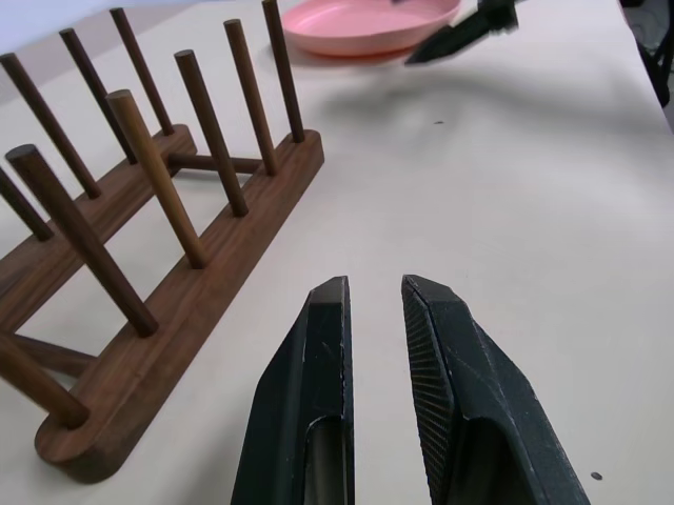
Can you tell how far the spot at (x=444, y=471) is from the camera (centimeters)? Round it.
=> 7 cm
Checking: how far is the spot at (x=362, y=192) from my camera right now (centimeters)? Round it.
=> 24 cm
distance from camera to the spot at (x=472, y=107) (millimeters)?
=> 298 mm
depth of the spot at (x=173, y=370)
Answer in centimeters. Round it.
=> 16 cm
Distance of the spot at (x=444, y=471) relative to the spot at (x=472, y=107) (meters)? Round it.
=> 0.28 m
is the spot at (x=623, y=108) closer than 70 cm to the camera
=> yes
